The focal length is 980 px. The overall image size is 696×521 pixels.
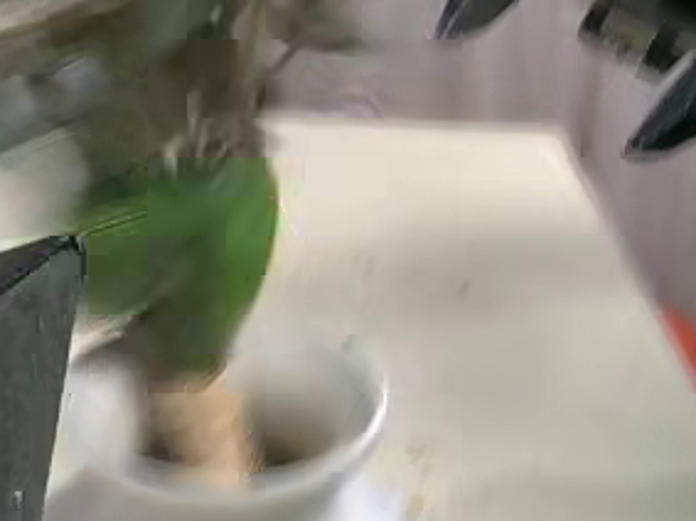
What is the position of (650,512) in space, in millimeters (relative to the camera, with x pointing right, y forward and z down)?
(99, 328, 83)

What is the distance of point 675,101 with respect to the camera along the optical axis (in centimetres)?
32.0

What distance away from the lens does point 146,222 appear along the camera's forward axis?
0.133 meters

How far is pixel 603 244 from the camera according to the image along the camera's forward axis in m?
0.521

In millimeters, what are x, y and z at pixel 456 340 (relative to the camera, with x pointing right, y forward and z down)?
(46, 422, 34)

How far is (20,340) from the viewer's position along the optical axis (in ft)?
0.277

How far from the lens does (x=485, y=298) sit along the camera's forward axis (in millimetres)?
457

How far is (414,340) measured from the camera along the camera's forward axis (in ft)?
1.380

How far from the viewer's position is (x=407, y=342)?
0.418m

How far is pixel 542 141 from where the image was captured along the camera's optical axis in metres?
0.711

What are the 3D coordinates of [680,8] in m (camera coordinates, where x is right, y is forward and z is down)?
(0.111, 0.325, -0.085)

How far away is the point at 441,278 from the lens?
1.560ft
